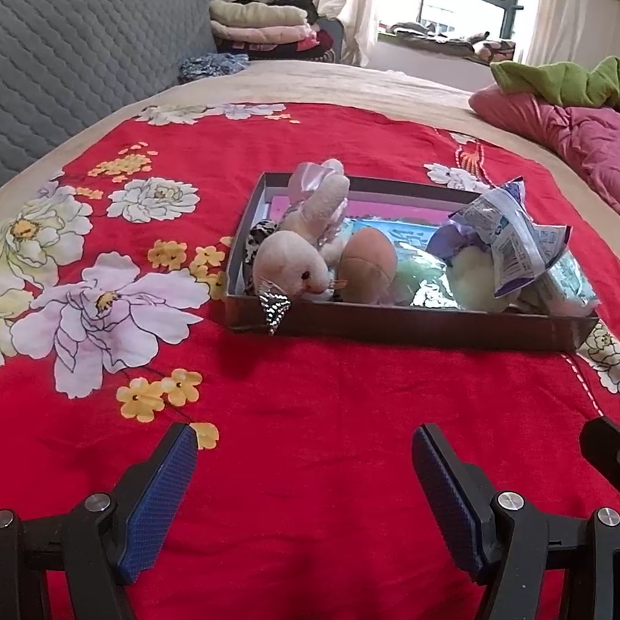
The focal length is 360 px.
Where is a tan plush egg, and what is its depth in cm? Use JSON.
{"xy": [366, 270], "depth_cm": 23.2}
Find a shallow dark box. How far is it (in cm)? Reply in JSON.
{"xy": [403, 326], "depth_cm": 23.6}
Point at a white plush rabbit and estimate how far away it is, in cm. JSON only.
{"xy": [295, 263], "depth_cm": 19.5}
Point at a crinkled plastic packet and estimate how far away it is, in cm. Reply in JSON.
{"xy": [515, 234], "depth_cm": 21.8}
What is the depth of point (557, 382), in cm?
23.2
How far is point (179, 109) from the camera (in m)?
0.59
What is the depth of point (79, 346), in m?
0.22
